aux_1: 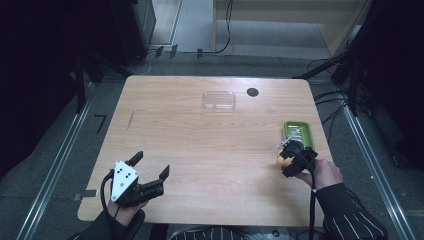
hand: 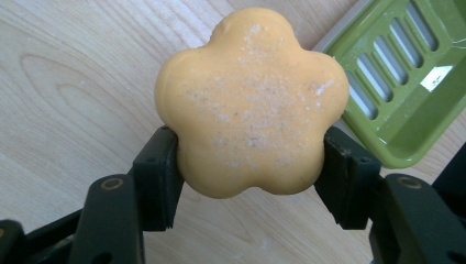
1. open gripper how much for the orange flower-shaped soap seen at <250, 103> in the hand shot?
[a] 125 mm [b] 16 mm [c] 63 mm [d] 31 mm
[c] 63 mm
